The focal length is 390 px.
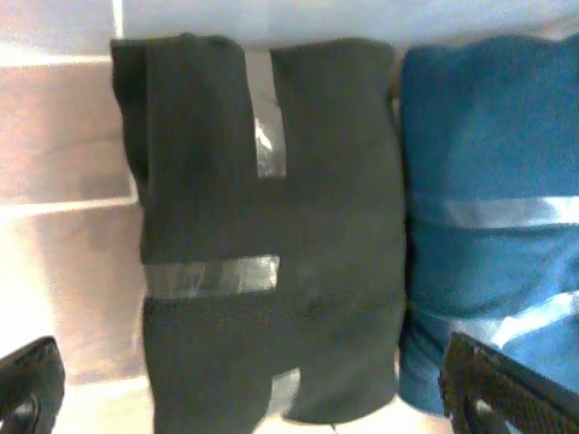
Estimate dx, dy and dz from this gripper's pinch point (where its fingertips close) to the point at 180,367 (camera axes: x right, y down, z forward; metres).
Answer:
(-0.033, 0.025, 0.054)

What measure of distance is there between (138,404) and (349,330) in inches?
5.25

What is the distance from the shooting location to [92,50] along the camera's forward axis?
17.7cm

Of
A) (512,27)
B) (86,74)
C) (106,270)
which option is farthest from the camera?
(512,27)

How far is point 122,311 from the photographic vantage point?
205 millimetres

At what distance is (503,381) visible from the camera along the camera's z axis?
76mm

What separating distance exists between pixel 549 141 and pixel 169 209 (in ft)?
0.525

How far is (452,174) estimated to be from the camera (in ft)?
0.598

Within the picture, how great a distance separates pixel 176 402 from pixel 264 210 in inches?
3.29

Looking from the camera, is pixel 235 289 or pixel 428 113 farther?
pixel 428 113

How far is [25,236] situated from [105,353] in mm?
76

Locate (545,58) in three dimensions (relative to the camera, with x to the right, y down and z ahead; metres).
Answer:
(0.106, -0.066, 0.172)

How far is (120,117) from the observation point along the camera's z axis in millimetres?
187

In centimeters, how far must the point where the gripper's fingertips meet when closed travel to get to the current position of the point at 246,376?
7.2

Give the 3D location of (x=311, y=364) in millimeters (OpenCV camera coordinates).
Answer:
(9, 64, 171)

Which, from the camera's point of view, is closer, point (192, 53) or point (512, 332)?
point (192, 53)

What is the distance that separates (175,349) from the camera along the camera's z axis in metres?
0.148

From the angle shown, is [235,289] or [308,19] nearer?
[235,289]

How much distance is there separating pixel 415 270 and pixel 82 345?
18.0cm

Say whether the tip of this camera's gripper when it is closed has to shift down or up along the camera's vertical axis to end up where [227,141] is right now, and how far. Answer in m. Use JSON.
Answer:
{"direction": "up", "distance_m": 0.063}

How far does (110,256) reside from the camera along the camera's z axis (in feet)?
0.648

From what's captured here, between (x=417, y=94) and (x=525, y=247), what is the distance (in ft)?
0.281

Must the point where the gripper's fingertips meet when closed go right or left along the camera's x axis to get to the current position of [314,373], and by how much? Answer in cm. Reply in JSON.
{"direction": "right", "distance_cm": 2.0}

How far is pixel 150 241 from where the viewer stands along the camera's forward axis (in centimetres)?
14.5

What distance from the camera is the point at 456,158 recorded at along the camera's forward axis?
18.1cm

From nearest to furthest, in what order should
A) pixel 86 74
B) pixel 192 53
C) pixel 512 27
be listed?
1. pixel 192 53
2. pixel 86 74
3. pixel 512 27

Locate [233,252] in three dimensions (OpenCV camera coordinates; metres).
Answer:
(-0.022, 0.014, 0.151)
